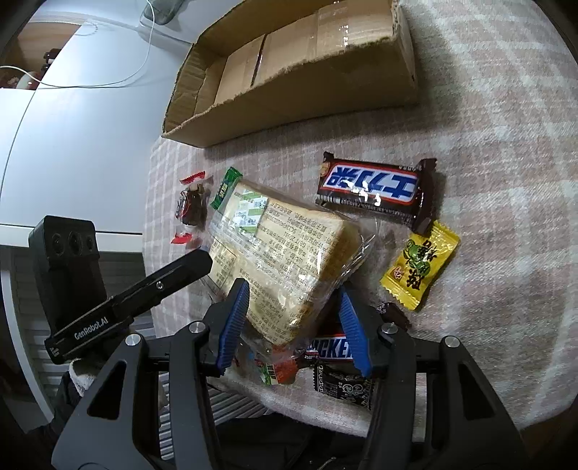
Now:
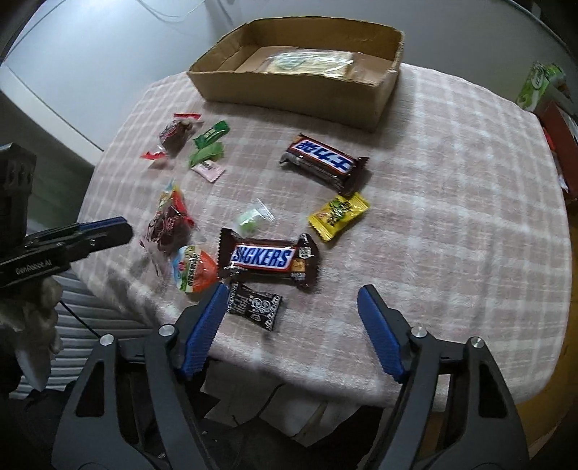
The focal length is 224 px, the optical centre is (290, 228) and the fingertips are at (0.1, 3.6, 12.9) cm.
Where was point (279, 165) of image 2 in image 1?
[318, 208]
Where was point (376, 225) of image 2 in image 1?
[472, 259]
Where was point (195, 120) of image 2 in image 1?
[203, 179]
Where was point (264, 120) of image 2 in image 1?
[274, 147]
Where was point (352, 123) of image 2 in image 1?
[385, 103]
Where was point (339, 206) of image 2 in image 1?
[418, 254]
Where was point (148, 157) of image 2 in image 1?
[178, 241]
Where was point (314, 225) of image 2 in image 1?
[392, 291]
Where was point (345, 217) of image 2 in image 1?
[430, 270]
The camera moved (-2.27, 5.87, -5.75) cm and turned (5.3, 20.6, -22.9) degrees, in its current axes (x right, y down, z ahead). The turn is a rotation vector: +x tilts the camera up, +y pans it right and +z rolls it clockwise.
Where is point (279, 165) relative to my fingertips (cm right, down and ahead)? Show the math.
Same point in image 1: (318, 208)
Lens distortion: small
Corrected for the turn = (318, 208) rotated by (-5.3, -20.6, 22.9) degrees = (240, 225)
Shift in y = 225 - 165 = 60 px
Pixels from centre = 225 - 228 = -3 px
Depth = (focal length * move down - pixels from centre * move ahead) / shift = (224 * 5.87 - (-3) * (-5.75)) / 60 = (1314.88 - 17.25) / 60 = 1297.63 / 60 = 21.6 cm
Right of the camera: about -1.1 cm
Down from the camera: about -6.3 cm
Offset = (right, down, depth) - fingertips = (-1.1, -6.3, 21.6) - (0.1, 3.6, 12.9) = (-1.2, -9.9, 8.7) cm
Between the fingers? no
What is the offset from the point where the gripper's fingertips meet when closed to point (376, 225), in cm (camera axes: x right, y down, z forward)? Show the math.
Same point in image 1: (472, 259)
Lens distortion: too large to triangulate
Depth: about 17.0 cm
Right of the camera: about 6.9 cm
Down from the camera: about -0.3 cm
Offset = (right, down, depth) - fingertips = (6.9, -0.3, 17.0) - (0.1, 3.6, 12.9) = (6.8, -3.9, 4.1) cm
Between the fingers? no
